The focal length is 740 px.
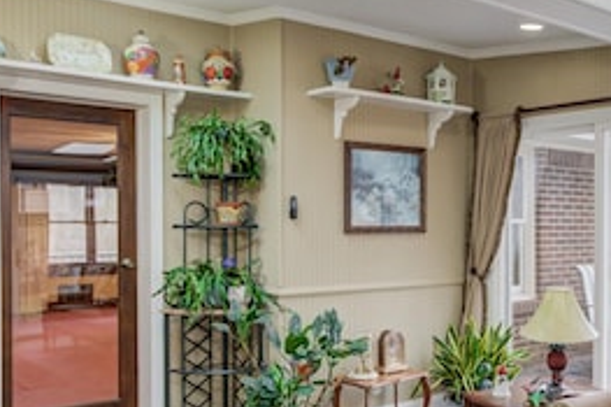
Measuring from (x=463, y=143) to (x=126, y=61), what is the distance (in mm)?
2459

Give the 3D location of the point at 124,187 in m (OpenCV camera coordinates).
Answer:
(-1.07, -0.09, 4.87)

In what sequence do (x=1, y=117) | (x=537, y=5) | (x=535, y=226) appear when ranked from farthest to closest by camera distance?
1. (x=535, y=226)
2. (x=1, y=117)
3. (x=537, y=5)

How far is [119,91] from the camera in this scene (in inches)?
187

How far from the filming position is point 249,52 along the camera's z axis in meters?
4.97

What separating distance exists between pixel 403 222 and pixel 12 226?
7.97 ft

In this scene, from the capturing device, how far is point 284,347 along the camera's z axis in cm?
449

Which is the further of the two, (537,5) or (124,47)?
(124,47)

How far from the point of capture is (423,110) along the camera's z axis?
17.4 feet

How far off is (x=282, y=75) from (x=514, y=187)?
2117 mm

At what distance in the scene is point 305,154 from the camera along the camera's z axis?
4815 mm

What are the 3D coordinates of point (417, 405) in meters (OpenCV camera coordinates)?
(0.83, 1.48, 5.28)

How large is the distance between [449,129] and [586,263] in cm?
165

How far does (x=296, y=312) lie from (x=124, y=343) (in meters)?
1.08

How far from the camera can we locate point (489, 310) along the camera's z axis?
545 centimetres

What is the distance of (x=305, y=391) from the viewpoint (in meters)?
4.52

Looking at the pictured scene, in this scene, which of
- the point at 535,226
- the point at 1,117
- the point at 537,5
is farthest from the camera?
the point at 535,226

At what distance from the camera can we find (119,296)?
191 inches

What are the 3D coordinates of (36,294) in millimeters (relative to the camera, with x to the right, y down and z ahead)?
(-1517, 539, 4639)

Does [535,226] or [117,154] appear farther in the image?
[535,226]

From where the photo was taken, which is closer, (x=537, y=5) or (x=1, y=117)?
(x=537, y=5)

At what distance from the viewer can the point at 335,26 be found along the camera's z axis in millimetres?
4916

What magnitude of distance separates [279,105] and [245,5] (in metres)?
0.65
